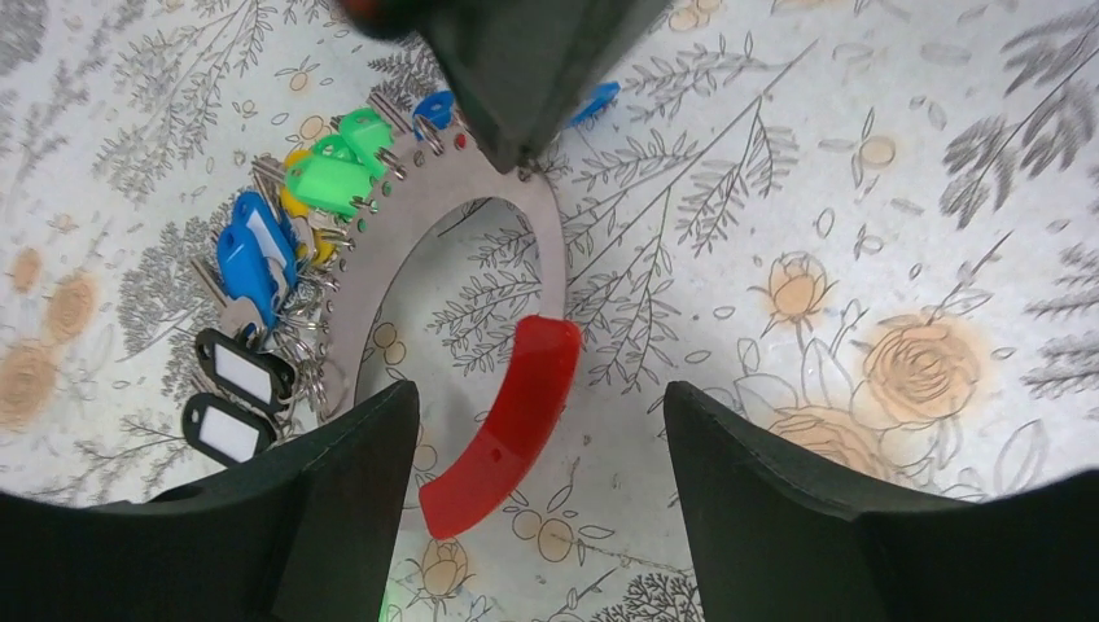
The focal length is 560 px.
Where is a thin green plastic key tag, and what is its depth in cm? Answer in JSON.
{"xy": [364, 130], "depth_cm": 20.7}
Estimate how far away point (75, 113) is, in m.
0.271
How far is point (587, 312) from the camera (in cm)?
18.1
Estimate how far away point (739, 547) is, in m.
0.094
